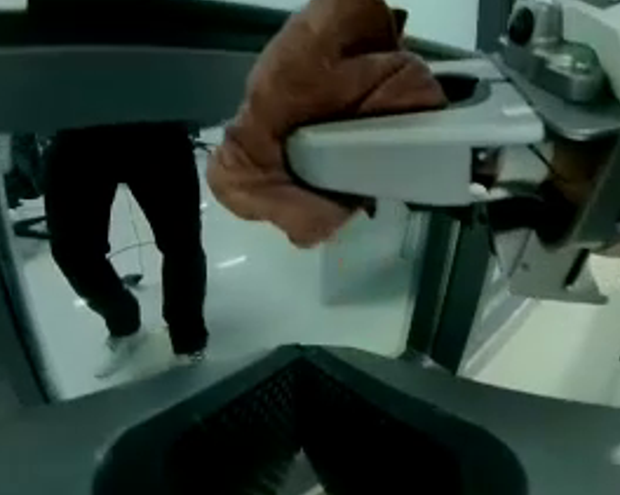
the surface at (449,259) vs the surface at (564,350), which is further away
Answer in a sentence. Between the surface at (449,259) and the surface at (564,350), the greater distance from the camera belongs to the surface at (564,350).
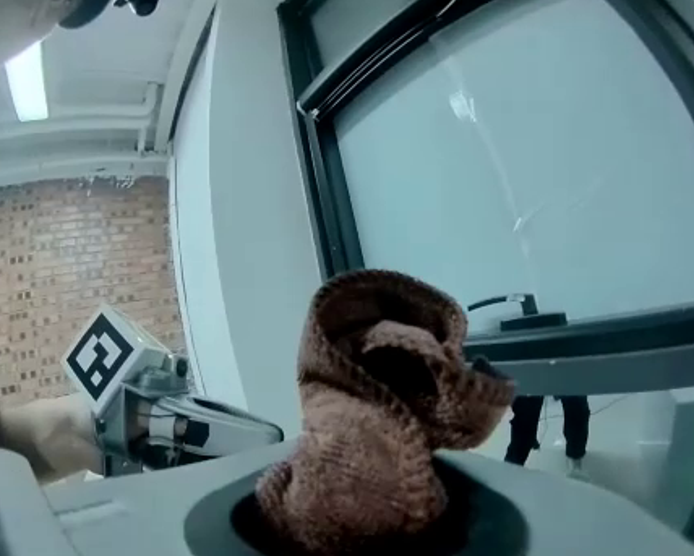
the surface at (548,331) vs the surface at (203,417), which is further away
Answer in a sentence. Between the surface at (548,331) and the surface at (203,417), the greater distance from the camera belongs to the surface at (548,331).
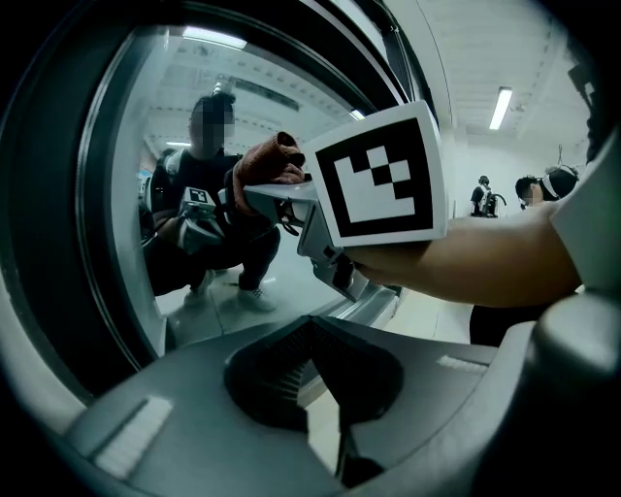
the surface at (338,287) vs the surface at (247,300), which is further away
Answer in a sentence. Between the surface at (338,287) and the surface at (247,300), the greater distance from the camera belongs to the surface at (247,300).
